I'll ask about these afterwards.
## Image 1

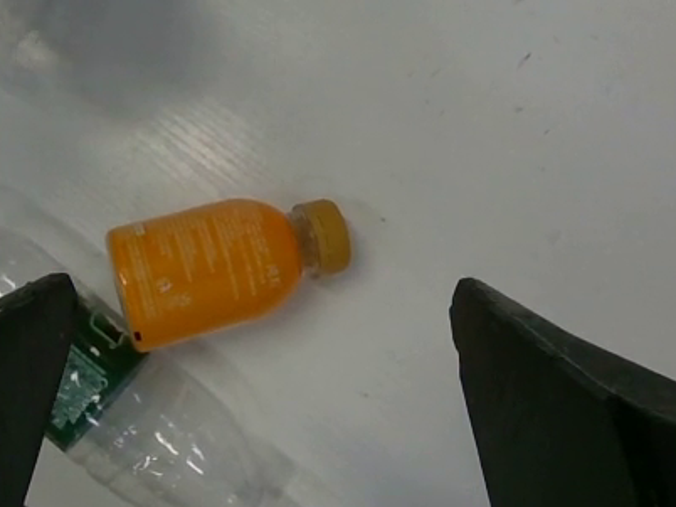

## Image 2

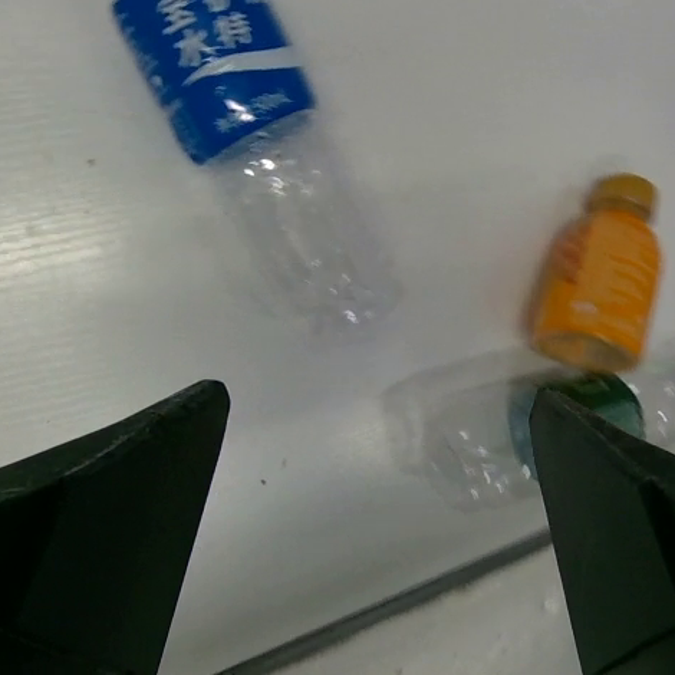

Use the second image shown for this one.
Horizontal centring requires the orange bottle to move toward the left.
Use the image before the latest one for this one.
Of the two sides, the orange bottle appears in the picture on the left.
